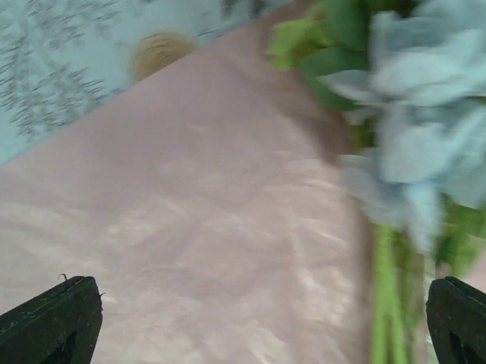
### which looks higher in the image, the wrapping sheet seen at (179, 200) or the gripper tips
the wrapping sheet seen at (179, 200)

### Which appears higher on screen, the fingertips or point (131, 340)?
the fingertips

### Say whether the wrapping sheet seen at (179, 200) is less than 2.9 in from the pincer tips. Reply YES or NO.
NO

